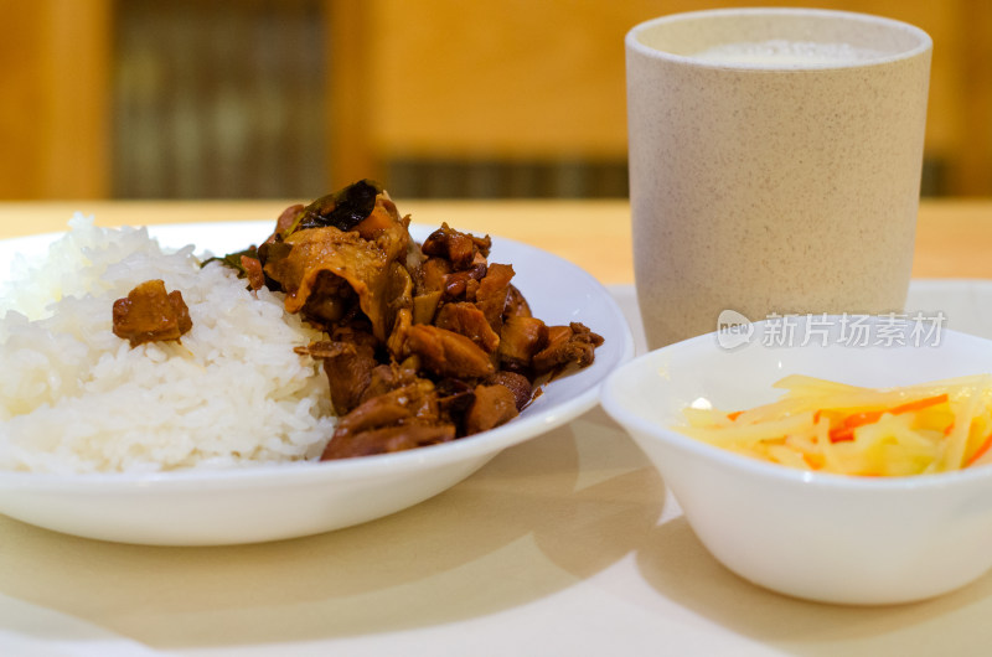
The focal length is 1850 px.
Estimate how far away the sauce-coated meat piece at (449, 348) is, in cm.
46.9
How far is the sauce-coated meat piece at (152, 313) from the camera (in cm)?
47.2
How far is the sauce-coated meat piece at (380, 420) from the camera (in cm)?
44.8
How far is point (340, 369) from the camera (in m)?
0.469
